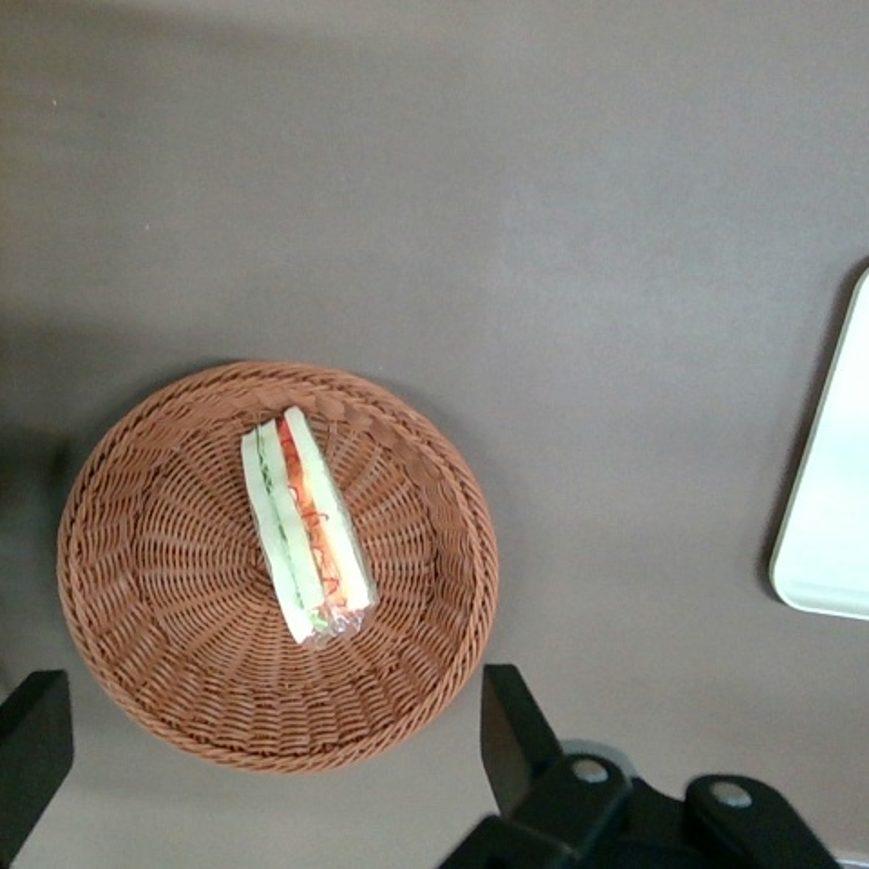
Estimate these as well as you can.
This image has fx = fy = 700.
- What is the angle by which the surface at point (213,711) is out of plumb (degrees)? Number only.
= 36
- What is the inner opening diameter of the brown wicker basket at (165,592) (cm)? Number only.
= 27.2
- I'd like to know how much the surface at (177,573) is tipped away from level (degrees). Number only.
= 5
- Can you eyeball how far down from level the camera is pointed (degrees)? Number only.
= 78
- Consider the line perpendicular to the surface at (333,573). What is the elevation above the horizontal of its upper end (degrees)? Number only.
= 51
